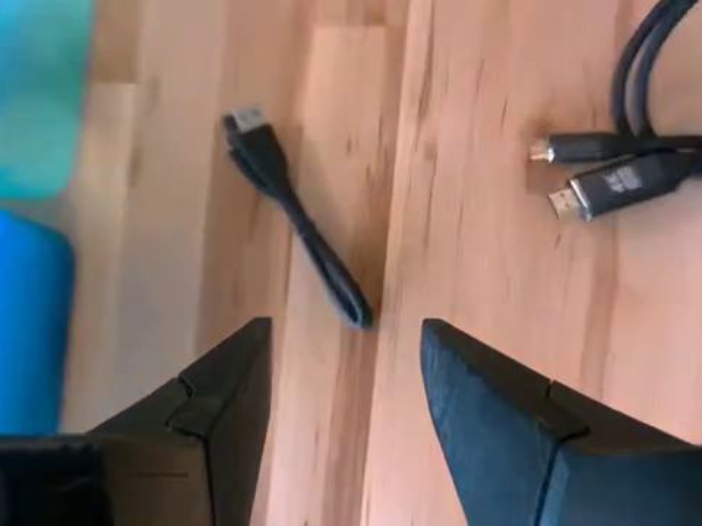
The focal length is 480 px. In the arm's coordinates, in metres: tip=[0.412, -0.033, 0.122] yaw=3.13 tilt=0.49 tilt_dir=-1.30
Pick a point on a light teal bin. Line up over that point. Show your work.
Light teal bin: at (19, 161)
Where the gripper would land: (363, 337)
Error right in the picture ≈ -0.147 m
Error up in the picture ≈ 0.077 m
Picture right, in the arm's axes = (cos(yaw), sin(yaw)) = (cos(3.13), sin(3.13)) = (-1.000, 0.012)
Picture up, in the arm's axes = (-sin(yaw), cos(yaw)) = (-0.012, -1.000)
Move = error right · picture right + error up · picture up = -0.147 · (-1.000, 0.012) + 0.077 · (-0.012, -1.000) = (0.146, -0.079) m
Target = tip + move = (0.412, -0.033) + (0.146, -0.079) = (0.558, -0.112) m
Distance to move = √(0.146² + (-0.079)²) = 0.166 m
Lined up already (within 0.02 m)? 0.166 ≥ 0.02, so no
